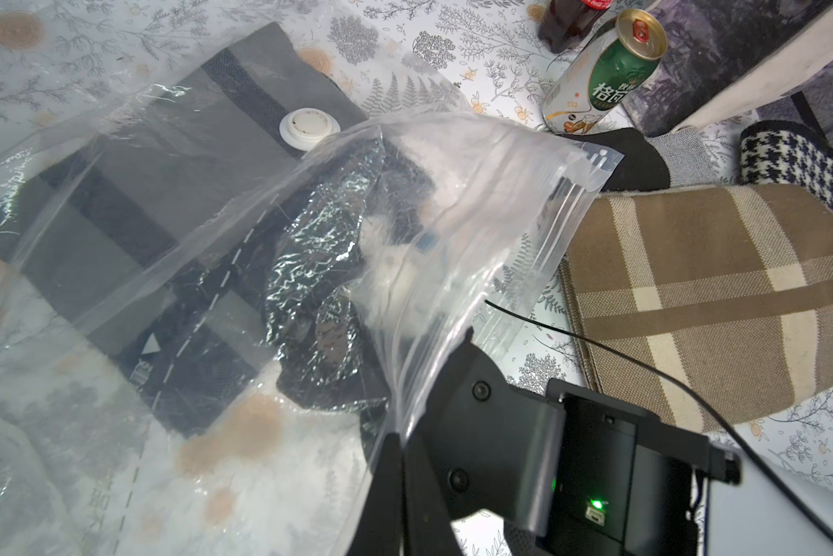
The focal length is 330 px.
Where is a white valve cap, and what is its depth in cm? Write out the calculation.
Pixel: (308, 126)
Opposite edges: (285, 141), (327, 113)
Size in pixels = √((327 - 285)² + (141 - 113)²) = 50 px
Physical size ≈ 5.1 cm
Depth = focal length · physical size / size in pixels = 330 · 5.1 / 50 = 33.7 cm
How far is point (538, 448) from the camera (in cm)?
10.4
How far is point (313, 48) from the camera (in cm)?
36.8
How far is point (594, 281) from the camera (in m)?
0.322
